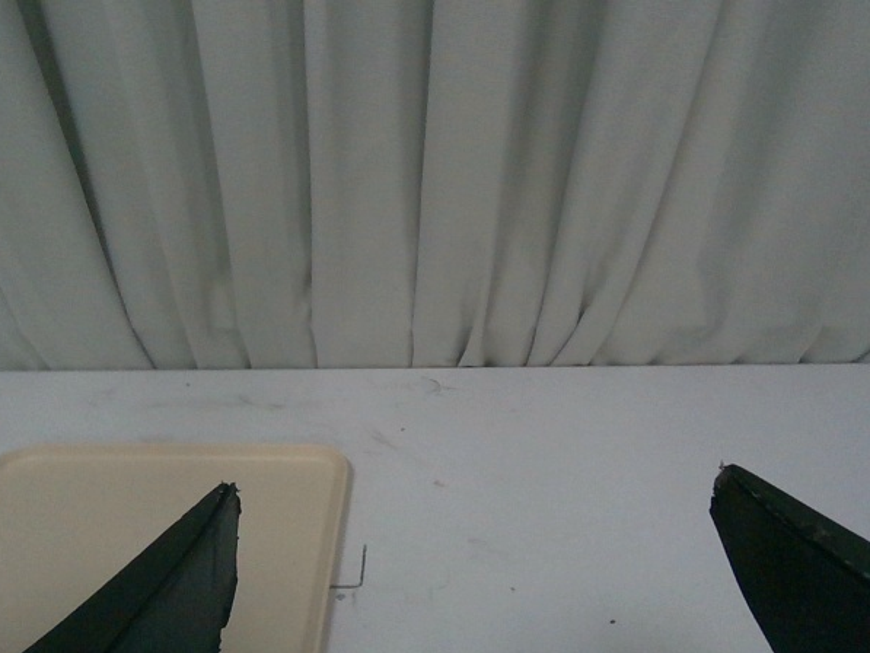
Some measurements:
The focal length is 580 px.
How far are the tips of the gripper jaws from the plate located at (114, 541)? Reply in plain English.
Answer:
Distance from the claw tips to the plate located at (114, 541) is estimated at 41.4cm.
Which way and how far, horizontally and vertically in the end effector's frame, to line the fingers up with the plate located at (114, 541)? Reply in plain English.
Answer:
Aligning the claw with the plate located at (114, 541) in the gripper frame takes 22.5cm to the left and 26.4cm down.
